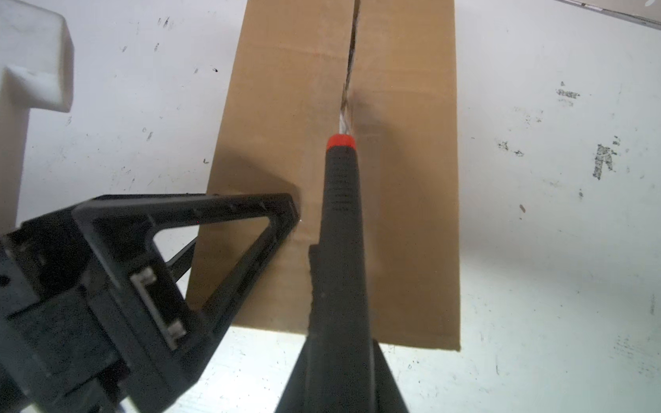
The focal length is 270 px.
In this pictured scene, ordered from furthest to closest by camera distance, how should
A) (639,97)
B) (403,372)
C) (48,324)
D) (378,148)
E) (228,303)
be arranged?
(639,97), (403,372), (378,148), (228,303), (48,324)

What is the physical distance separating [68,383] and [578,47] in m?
0.562

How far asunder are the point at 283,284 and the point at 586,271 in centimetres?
35.0

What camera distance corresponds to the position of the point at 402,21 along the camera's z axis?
0.159 meters

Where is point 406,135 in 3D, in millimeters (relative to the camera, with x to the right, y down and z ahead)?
(42, -37, 144)

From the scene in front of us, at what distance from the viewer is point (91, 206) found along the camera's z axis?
3.13 inches

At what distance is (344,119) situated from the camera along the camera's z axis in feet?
0.476

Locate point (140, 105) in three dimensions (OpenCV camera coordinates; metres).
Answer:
(-0.233, -0.117, 0.333)

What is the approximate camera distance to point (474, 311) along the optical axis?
280mm

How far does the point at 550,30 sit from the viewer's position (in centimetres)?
35.6

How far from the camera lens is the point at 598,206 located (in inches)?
11.93

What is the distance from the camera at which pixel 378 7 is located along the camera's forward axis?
161 mm

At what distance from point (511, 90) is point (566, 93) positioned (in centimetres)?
7.5

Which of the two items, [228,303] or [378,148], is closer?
[228,303]

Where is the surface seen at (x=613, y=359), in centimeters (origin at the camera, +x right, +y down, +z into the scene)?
(29.9, 15.1, 26.9)

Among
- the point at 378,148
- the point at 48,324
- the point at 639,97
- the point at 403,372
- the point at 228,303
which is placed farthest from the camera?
the point at 639,97

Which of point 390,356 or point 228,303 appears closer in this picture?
point 228,303

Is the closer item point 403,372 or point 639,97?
point 403,372

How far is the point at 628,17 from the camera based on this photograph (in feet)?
1.239

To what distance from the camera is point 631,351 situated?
0.887 ft

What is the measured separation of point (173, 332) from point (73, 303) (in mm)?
29

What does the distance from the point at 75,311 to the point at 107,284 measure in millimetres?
12

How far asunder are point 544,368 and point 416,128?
0.291 metres
